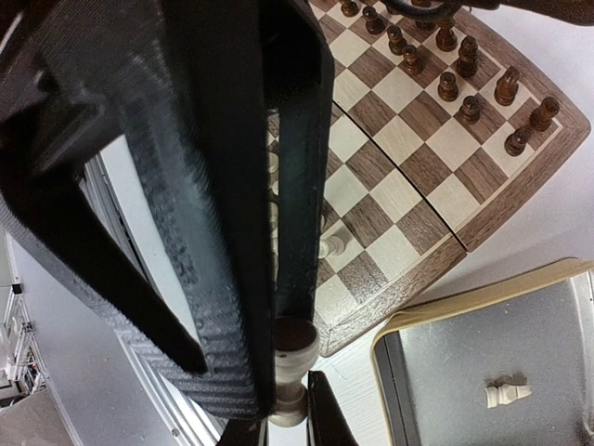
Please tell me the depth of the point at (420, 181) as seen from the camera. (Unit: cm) I'd estimate 21.8 cm.
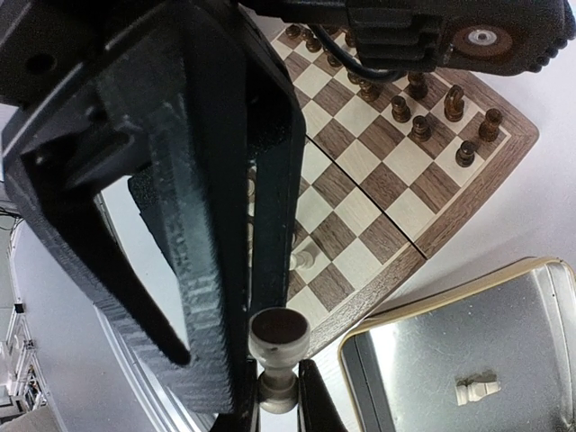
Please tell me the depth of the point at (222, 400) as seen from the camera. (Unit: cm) I'd estimate 6.2 cm.
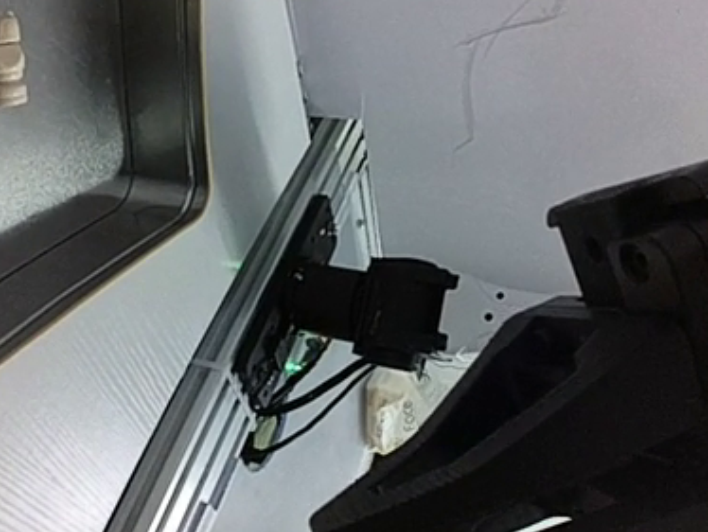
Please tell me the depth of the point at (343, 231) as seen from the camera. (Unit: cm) I'd estimate 66.7 cm.
